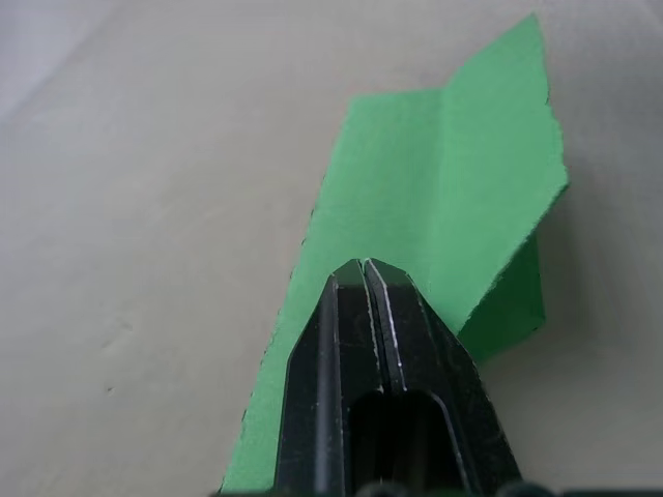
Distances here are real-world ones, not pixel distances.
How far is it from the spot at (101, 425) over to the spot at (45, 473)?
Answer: 1.3 cm
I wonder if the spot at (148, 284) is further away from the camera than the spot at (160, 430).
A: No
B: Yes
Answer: B: Yes
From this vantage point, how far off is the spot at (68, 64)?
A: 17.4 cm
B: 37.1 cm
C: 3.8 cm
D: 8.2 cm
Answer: A: 17.4 cm
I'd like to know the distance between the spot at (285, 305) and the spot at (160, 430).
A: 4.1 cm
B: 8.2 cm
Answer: A: 4.1 cm
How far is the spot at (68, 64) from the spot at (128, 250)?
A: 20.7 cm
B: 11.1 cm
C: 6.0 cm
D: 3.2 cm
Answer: B: 11.1 cm
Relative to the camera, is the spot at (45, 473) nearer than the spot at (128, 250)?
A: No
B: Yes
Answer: B: Yes
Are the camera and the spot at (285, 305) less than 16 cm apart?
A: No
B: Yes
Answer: B: Yes
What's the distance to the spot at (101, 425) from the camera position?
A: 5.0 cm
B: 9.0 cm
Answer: B: 9.0 cm
